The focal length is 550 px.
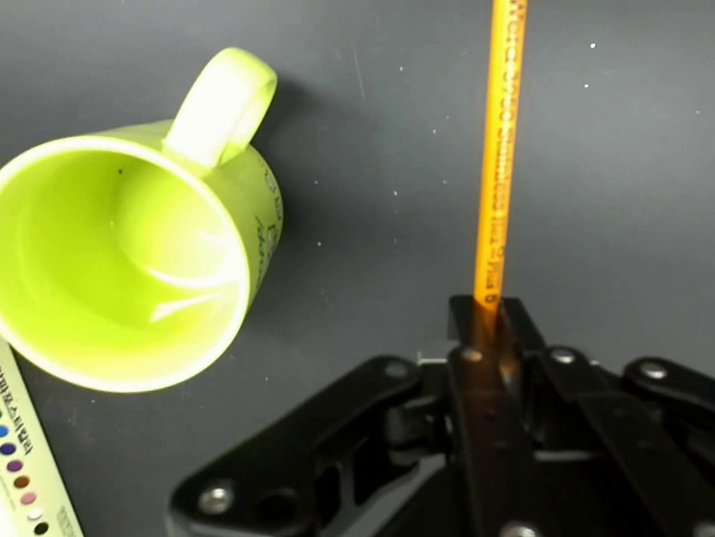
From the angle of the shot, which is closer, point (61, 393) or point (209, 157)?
point (209, 157)

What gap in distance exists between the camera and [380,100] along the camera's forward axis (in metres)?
0.25

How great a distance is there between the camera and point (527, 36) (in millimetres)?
242

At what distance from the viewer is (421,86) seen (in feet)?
0.82

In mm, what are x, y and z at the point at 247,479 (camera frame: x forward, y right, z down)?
(89, -18, 34)

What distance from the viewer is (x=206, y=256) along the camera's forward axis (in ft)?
0.88

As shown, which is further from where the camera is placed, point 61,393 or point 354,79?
point 61,393

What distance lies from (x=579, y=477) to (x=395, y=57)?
203 mm

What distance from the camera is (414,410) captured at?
0.12m

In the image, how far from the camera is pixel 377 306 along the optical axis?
11.26 inches

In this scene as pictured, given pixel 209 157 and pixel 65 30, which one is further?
pixel 65 30

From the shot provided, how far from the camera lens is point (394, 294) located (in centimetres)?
28.4

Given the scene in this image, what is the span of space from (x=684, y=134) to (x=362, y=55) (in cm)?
15.9

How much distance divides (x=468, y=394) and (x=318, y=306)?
0.19 metres

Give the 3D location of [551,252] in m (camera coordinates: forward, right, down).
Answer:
(0.276, 0.100, -0.008)

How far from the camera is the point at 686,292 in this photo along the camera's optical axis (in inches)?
11.18

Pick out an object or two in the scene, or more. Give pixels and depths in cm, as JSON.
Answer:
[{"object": "orange Allan wrench", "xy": [497, 161], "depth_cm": 14.1}]

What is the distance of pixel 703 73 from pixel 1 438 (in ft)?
1.24
